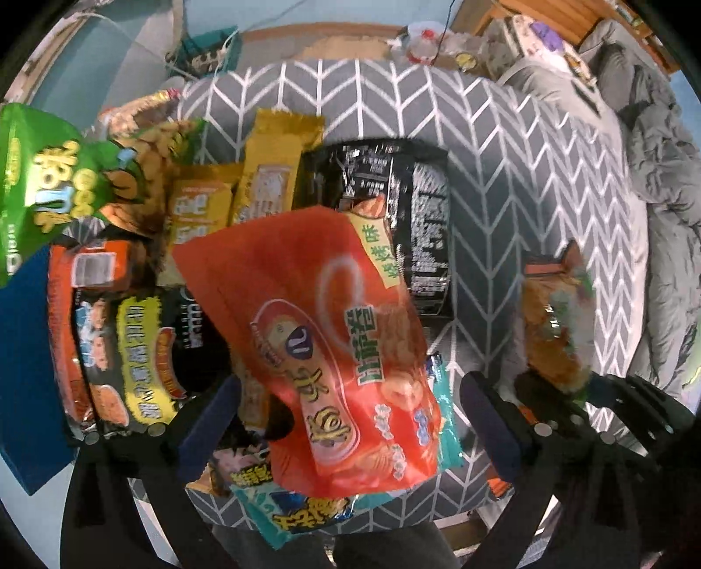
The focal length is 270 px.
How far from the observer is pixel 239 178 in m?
0.12

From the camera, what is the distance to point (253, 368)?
10.4cm

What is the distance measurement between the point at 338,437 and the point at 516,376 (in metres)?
0.10

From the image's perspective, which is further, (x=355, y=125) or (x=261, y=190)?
(x=355, y=125)

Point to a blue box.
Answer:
(27, 350)

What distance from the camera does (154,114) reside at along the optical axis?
110 mm

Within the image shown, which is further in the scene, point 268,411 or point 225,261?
point 268,411

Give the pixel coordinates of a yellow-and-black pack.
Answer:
(140, 350)

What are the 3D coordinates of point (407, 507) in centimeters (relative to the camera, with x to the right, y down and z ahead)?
(4.8, 17.5, 16.6)

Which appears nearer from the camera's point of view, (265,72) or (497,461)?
(497,461)

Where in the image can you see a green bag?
[53, 174]

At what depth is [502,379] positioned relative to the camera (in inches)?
5.51

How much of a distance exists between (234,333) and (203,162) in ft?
0.40

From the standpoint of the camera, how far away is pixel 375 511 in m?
0.16

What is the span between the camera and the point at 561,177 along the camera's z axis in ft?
0.52

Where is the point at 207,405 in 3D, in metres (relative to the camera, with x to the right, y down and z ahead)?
(-0.048, 0.038, 0.077)

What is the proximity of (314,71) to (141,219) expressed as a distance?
5.97 inches

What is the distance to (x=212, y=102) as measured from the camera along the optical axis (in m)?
0.14

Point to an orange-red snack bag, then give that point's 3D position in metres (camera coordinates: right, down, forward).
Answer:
(334,350), at (-0.006, 0.022, 0.104)

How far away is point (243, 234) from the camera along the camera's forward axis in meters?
0.10

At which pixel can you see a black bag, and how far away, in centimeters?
(394,210), 12.5 centimeters
